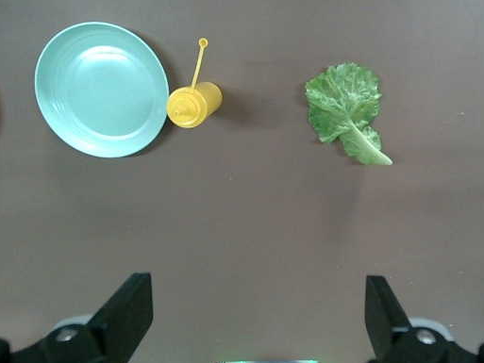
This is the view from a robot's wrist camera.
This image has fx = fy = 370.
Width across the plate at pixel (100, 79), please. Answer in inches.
7.7 inches
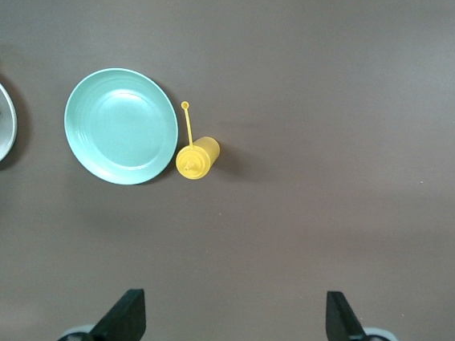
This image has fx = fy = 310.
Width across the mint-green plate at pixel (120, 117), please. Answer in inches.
7.8 inches
